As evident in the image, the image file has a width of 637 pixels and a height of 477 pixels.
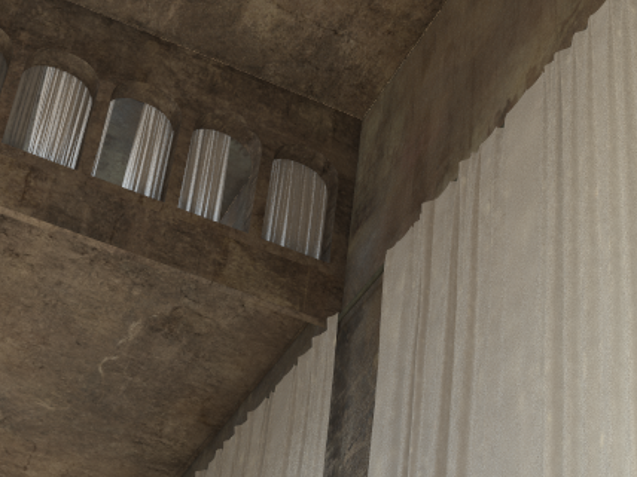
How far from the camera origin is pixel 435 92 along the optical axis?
12.5 metres

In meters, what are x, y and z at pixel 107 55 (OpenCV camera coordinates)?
(-2.11, -1.81, 13.38)

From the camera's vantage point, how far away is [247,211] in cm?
1321

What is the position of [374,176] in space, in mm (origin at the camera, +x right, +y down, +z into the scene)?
(553, -608, 13366)

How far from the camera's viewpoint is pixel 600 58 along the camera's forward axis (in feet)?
29.7

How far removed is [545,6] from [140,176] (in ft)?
14.6

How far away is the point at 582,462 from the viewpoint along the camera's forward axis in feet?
24.3

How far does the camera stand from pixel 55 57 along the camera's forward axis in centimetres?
1322

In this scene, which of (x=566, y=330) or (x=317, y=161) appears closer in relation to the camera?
(x=566, y=330)

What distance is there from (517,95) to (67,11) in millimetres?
5110

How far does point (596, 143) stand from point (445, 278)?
1.88 meters

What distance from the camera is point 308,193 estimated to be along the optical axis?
14.0 metres

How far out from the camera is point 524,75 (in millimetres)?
10657

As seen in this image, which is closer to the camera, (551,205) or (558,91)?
(551,205)

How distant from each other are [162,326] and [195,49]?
2.90m

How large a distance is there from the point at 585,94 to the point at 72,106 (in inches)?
236

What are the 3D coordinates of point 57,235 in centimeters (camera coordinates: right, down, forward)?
(-258, -3, 1295)

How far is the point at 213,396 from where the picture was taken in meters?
14.9

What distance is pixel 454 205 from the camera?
34.4 ft

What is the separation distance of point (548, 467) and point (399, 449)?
246cm

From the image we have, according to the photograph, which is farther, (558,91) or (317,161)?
(317,161)

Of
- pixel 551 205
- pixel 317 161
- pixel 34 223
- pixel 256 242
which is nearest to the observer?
pixel 551 205

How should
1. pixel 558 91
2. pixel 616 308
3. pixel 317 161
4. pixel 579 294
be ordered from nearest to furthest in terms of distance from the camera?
pixel 616 308 → pixel 579 294 → pixel 558 91 → pixel 317 161
